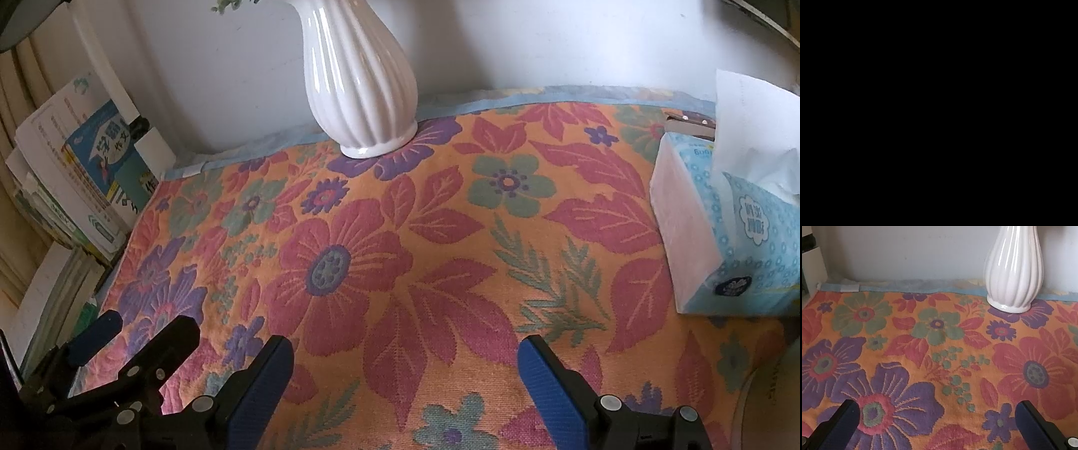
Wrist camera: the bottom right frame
1. Pick the farther one: the white ribbed vase located at 1013,264 or pixel 961,254.
Pixel 961,254.
2. Need depth of pixel 802,280 from the camera. [inches]
Roughly 13.4 in.
3. Guess how far pixel 1044,226 is from the lens. [inches]
Roughly 11.3 in.
4. Say the depth of pixel 973,447. [inches]
Roughly 5.0 in.
5. Say the depth of pixel 921,325. [inches]
Roughly 9.6 in.
6. Looking at this photo, would you say pixel 1029,339 is nearer to the camera than pixel 953,290?
Yes.
7. What's the length of the vector from the white ribbed vase located at 1013,264 to pixel 802,280 in inches?
Roughly 16.9 in.
